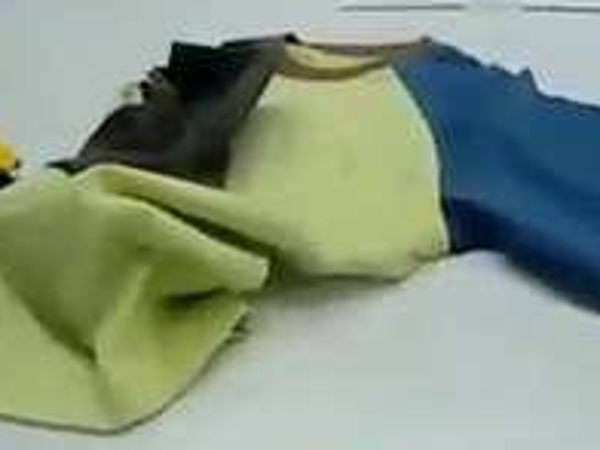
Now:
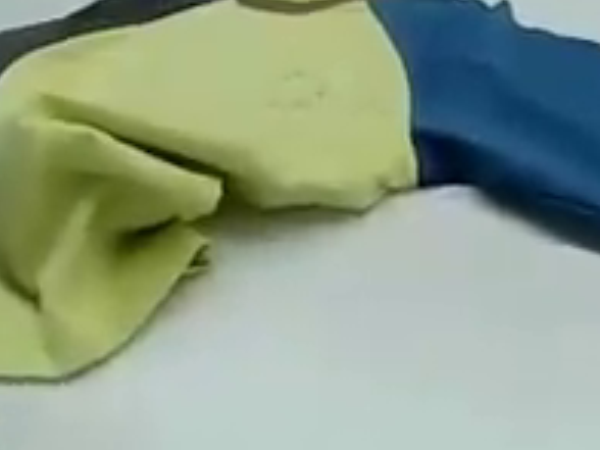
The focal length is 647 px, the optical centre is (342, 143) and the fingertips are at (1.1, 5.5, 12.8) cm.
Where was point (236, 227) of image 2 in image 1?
[279, 293]
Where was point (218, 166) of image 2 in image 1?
[265, 242]
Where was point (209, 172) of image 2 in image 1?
[257, 249]
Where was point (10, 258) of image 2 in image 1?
[65, 316]
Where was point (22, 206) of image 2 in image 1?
[78, 270]
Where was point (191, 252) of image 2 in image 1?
[235, 319]
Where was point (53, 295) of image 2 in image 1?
[107, 353]
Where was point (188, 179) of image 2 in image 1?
[238, 256]
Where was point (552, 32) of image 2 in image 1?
[571, 99]
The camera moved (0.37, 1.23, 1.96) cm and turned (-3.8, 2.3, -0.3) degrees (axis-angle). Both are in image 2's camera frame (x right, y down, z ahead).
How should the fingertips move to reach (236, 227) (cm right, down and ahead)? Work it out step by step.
In image 1: (279, 293)
Lens distortion: too large to triangulate
Depth ≈ 25.4 cm
Right of the camera = (x - centre x) · depth / focal length = (236 - 342) · 25.4 / 647 = -4.2 cm
Down from the camera = (y - centre y) · depth / focal length = (227 - 143) · 25.4 / 647 = 3.3 cm
Offset = (right, down, depth) - fingertips = (-4.2, 3.3, 25.4) - (1.1, 5.5, 12.8) = (-5.3, -2.2, 12.6) cm
Is that point where the fingertips would close? no
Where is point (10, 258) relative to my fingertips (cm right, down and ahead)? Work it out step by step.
In image 1: (65, 316)
Lens distortion: too large to triangulate
Depth ≈ 23.6 cm
Right of the camera ≈ -13.5 cm
Down from the camera ≈ 4.7 cm
Offset = (right, down, depth) - fingertips = (-13.5, 4.7, 23.6) - (1.1, 5.5, 12.8) = (-14.6, -0.8, 10.8) cm
Is that point where the fingertips would close? no
